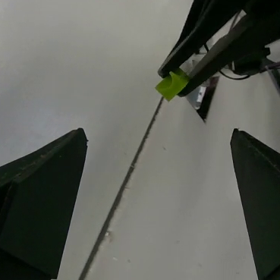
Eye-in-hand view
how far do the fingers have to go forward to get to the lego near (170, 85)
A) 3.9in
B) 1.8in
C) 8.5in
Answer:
B
